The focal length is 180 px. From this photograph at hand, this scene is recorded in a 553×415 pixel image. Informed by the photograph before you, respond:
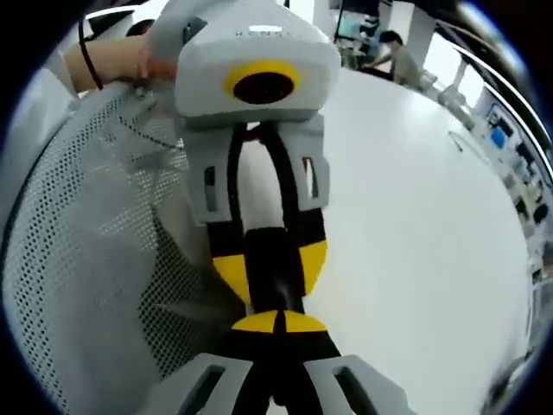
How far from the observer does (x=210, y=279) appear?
143 mm

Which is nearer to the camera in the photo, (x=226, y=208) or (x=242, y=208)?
(x=226, y=208)

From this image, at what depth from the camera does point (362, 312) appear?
0.136 metres

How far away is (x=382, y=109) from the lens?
12.69 inches

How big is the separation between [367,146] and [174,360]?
1.144 ft

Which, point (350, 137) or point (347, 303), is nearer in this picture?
point (347, 303)

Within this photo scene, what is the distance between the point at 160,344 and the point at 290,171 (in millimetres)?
164

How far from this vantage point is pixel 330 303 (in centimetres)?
14.0

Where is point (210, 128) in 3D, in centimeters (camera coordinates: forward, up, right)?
(8.1, 4.8, -3.5)

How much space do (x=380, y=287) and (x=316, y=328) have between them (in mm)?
107

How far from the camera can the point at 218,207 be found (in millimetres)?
96

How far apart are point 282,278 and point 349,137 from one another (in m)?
0.237

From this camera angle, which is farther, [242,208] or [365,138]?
[365,138]

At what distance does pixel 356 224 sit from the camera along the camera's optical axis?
0.576ft

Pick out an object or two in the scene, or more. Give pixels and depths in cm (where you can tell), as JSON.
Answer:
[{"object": "remote control", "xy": [275, 281], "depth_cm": 11.8}, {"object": "seated person", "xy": [393, 47]}, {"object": "counter", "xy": [415, 225], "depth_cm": 17.8}]

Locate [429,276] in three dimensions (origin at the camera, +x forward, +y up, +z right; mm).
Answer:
(149, -62, 172)

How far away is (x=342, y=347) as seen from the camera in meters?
0.121

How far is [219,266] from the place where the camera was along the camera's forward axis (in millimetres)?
103
